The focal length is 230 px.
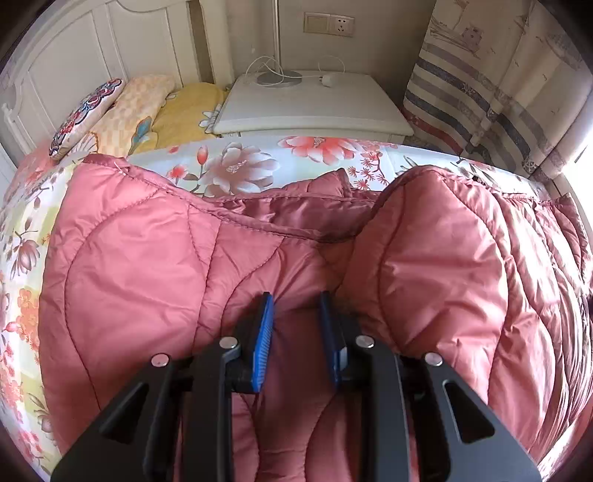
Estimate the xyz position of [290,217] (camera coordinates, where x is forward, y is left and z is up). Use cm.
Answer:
(14.7, 0.2, 1.7)

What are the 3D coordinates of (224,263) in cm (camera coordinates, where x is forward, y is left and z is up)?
(12.6, 4.0, -1.1)

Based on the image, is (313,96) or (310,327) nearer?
(310,327)

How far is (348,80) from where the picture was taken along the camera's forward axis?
623mm

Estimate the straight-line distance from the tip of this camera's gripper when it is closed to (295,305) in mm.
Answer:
14

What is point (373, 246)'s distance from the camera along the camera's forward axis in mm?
107

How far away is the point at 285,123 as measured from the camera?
1.609 feet

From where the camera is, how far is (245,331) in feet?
0.28

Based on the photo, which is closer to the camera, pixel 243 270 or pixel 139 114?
pixel 243 270

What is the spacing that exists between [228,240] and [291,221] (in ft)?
0.14

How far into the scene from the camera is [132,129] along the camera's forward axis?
45.3 cm

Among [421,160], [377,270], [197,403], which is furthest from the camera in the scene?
[421,160]

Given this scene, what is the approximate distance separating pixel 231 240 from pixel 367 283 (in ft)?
0.27

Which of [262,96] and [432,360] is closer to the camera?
[432,360]

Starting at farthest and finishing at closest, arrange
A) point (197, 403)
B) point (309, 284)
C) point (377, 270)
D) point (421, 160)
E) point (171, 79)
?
point (171, 79) → point (421, 160) → point (309, 284) → point (377, 270) → point (197, 403)

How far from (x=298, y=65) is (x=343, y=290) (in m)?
0.85

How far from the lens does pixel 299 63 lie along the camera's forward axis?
637 mm

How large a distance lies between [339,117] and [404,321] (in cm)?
55.0

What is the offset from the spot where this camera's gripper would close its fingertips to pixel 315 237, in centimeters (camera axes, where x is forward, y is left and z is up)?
(0.5, -1.3, 3.8)

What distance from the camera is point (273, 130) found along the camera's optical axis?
0.50 metres

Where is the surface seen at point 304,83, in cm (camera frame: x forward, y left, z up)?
(59.3, -3.0, 50.3)

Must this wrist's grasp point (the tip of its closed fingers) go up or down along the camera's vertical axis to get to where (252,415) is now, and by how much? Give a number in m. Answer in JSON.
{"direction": "down", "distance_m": 0.045}

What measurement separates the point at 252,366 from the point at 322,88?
0.74 meters

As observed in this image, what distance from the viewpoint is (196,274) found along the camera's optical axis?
117mm

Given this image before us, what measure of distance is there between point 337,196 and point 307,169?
6.4 centimetres

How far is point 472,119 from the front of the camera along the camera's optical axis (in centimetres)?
40.4

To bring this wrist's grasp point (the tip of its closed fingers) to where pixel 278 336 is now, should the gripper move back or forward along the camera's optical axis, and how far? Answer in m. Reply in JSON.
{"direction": "back", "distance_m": 0.024}
